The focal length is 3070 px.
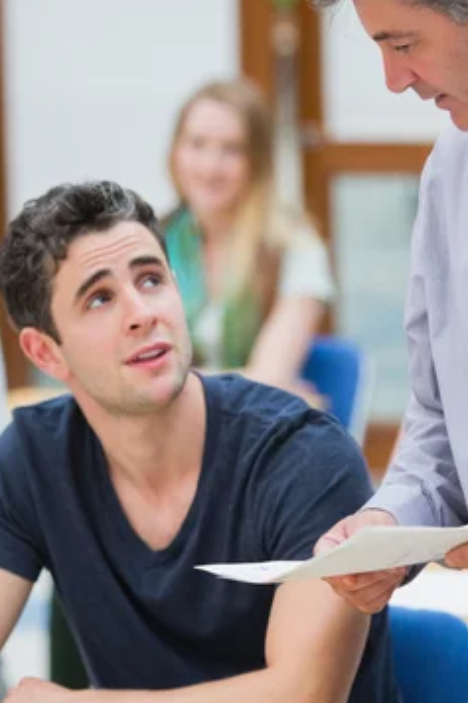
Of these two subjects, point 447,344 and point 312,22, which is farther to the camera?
point 312,22

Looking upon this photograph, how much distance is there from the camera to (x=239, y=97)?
316 inches

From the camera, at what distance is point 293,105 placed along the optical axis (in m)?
11.2

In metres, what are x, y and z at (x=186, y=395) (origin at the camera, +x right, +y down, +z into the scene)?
(-0.06, 0.06, 4.08)

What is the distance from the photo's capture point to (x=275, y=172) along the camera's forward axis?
319 inches

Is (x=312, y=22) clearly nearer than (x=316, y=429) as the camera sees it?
No

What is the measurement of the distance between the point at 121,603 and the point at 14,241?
1.79 feet

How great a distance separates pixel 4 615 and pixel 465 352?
962 mm

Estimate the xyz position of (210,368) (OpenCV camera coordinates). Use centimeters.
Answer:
(-6, 4, 779)

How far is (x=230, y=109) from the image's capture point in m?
7.99

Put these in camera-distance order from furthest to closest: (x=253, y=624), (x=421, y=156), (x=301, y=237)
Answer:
1. (x=421, y=156)
2. (x=301, y=237)
3. (x=253, y=624)

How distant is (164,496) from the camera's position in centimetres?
400

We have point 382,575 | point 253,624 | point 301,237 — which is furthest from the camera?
point 301,237

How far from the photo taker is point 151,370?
403cm

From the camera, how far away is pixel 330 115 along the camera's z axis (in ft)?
36.4

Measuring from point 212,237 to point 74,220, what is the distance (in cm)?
380

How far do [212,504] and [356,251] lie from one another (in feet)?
24.3

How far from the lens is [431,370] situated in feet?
11.9

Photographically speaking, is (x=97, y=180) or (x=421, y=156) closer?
(x=97, y=180)

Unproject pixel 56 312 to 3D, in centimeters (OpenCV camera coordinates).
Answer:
(-24, -5, 417)

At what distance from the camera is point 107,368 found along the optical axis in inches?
160

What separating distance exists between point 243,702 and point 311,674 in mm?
86

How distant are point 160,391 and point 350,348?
11.3ft
